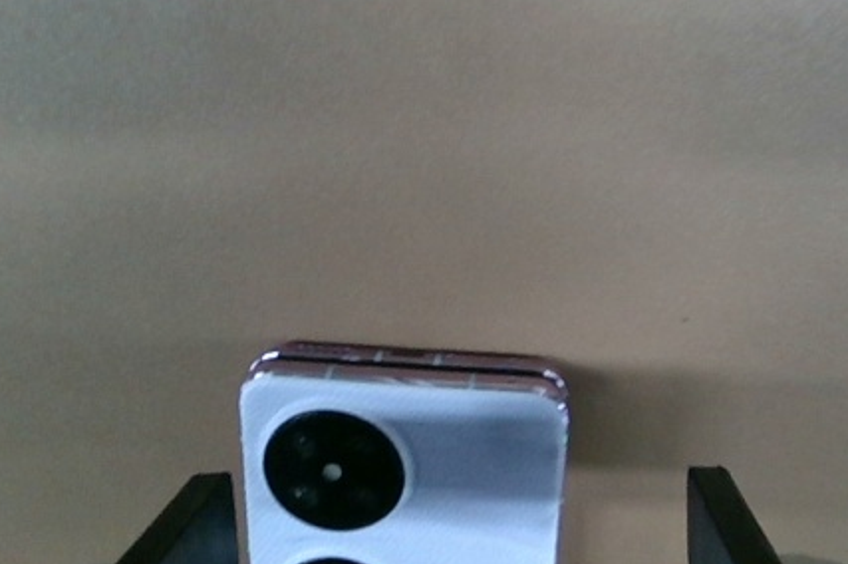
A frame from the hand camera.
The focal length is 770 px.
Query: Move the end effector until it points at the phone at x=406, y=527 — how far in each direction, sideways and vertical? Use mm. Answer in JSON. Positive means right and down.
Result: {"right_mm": -14, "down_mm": 15}
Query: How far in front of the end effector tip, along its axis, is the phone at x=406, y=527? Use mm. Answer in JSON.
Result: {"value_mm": 9}
